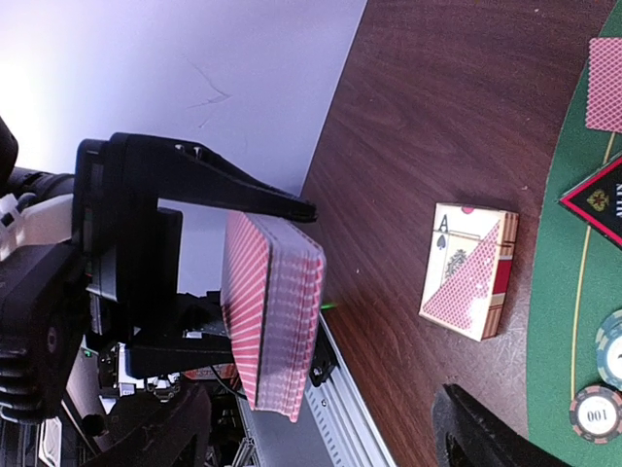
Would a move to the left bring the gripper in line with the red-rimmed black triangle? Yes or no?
no
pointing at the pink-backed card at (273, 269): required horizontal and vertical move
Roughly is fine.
1 cm left and 4 cm up should do it.
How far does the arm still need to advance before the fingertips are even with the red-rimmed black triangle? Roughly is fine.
About 7 cm, forward only.
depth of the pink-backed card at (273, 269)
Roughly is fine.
9 cm or so.
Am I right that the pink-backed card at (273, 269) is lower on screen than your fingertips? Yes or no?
No.
